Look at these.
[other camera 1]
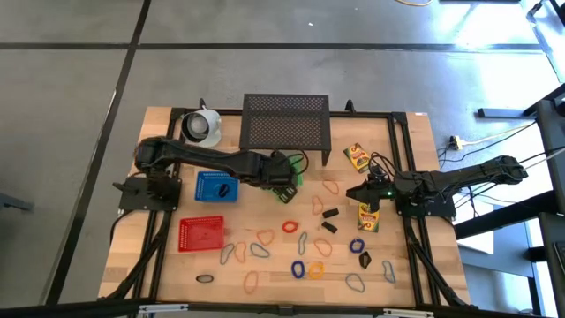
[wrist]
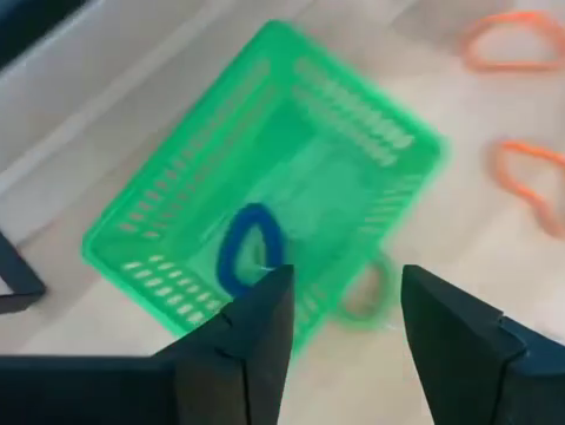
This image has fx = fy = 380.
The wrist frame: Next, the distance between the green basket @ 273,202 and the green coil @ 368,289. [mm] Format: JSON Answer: {"answer_mm": 80}
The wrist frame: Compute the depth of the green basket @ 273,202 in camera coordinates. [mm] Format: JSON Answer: {"answer_mm": 241}
